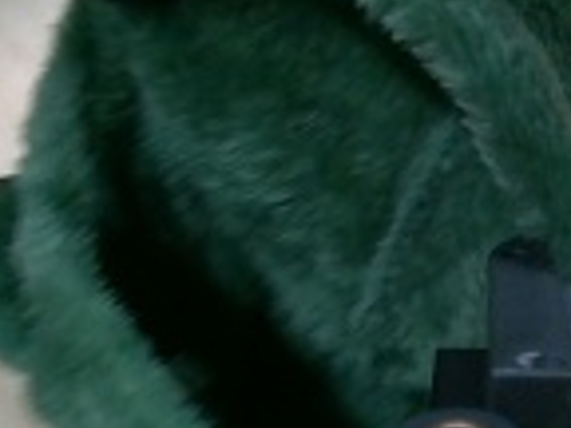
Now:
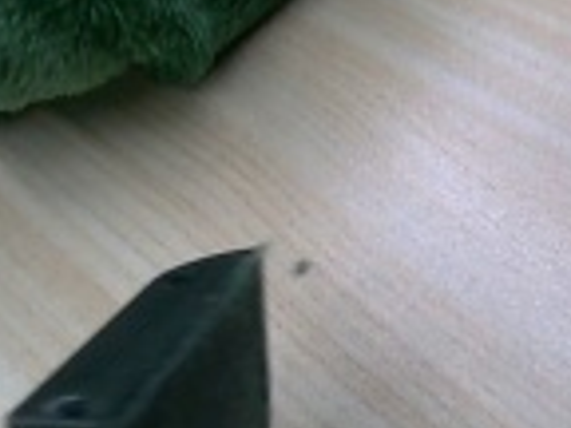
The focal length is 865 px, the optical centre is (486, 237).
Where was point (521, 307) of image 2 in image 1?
out of view
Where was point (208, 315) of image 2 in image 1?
on the gripper
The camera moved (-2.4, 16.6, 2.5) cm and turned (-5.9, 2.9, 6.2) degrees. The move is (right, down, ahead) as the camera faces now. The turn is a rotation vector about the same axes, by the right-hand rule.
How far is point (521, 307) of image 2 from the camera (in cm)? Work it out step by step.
Same point in image 1: out of view, so can't triangulate
Depth by eye: about 11.7 cm
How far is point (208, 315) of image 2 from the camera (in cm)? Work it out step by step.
Same point in image 1: it moves with the camera, so can't triangulate
Depth by eye: about 7.4 cm
